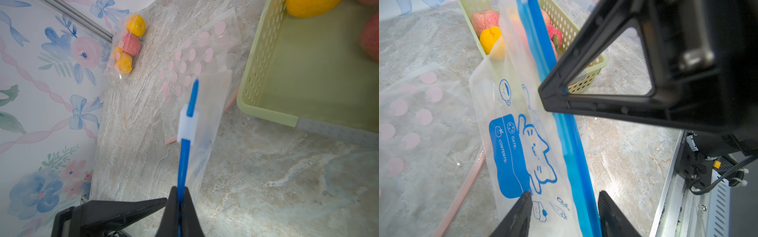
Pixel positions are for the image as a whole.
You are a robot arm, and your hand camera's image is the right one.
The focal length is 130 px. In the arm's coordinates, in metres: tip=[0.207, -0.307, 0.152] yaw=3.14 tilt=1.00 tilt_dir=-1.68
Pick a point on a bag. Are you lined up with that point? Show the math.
Bag: at (522, 143)
Going straight down, the gripper lands at: (551, 199)
Gap right in the image ≈ -0.041 m
Gap up in the image ≈ 0.047 m
Image right, in the arm's axes = (cos(yaw), sin(yaw)) = (cos(3.14), sin(3.14)) = (-1.000, 0.002)
Image up, in the arm's axes = (-sin(yaw), cos(yaw)) = (-0.002, -1.000)
Move = gap right × image right + gap up × image up = -0.041 × (-1.000, 0.002) + 0.047 × (-0.002, -1.000) = (0.041, -0.047) m
New position = tip + move = (0.207, -0.307) + (0.041, -0.047) = (0.248, -0.354) m
Length of the move = √(0.041² + (-0.047)²) = 0.062 m
Lined up (within 0.02 m)? 0.062 ≥ 0.02, so no
